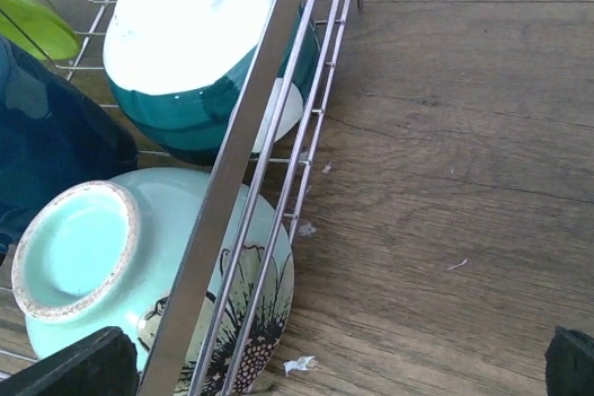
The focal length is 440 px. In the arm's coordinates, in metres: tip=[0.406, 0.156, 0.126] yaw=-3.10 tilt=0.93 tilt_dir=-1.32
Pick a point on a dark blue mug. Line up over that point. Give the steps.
Dark blue mug: pixel (46, 140)
Going straight down, the gripper lands at: (408, 388)
Error right in the picture ≈ -0.149 m
Error up in the picture ≈ 0.101 m
Picture right, in the arm's axes = (cos(yaw), sin(yaw)) = (cos(-3.10), sin(-3.10)) = (-0.999, -0.042)
Picture up, in the arm's axes = (-sin(yaw), cos(yaw)) = (0.042, -0.999)
Move = error right * picture right + error up * picture up = -0.149 * (-0.999, -0.042) + 0.101 * (0.042, -0.999) = (0.153, -0.095) m
Goal = tip + move = (0.406, 0.156) + (0.153, -0.095) = (0.559, 0.061) m
Length of the move = sqrt(0.153^2 + (-0.095)^2) = 0.180 m
Lined up before the move (within 0.02 m)? 0.180 >= 0.02, so no
